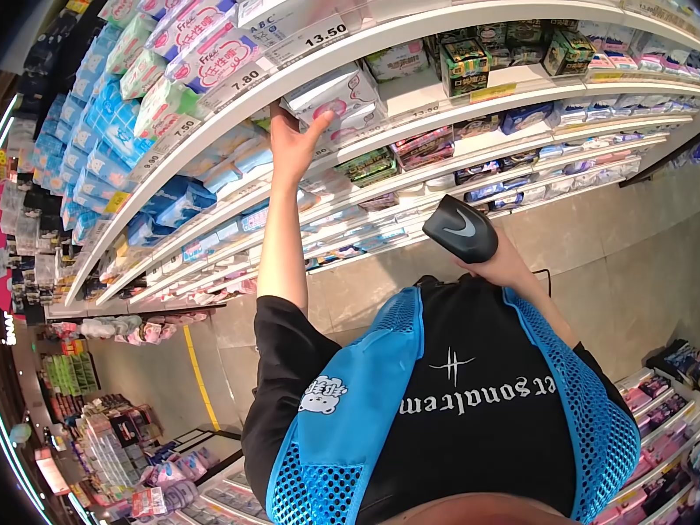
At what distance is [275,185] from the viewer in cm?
37.4

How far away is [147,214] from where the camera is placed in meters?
0.49

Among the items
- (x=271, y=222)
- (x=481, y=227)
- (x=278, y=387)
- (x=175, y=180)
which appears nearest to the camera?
(x=278, y=387)

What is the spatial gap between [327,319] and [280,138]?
1474mm

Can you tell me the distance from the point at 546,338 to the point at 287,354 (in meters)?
0.31

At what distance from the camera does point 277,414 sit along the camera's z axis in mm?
242

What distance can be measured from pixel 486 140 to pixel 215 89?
62.8 cm

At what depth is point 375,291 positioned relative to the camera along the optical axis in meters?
1.62

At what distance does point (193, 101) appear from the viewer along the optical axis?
0.802 feet

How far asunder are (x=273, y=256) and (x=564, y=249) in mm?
1587

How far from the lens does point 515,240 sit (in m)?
1.37

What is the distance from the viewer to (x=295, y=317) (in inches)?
15.51

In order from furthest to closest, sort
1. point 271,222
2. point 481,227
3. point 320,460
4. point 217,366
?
point 217,366
point 271,222
point 481,227
point 320,460

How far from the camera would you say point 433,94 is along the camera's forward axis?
0.40m

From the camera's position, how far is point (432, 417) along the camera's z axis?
0.632 ft

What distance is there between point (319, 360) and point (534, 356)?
25.8 centimetres

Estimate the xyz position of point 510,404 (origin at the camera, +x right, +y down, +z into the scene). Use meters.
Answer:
(0.133, 0.122, 0.176)

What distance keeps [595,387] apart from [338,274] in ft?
5.15

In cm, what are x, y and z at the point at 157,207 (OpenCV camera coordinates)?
(-43.7, -12.2, 48.8)

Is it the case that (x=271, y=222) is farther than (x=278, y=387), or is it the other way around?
(x=271, y=222)

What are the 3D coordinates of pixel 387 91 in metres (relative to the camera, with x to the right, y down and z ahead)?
(0.066, -0.322, 0.432)

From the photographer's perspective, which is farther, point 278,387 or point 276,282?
point 276,282

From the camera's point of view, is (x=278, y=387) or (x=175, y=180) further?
(x=175, y=180)
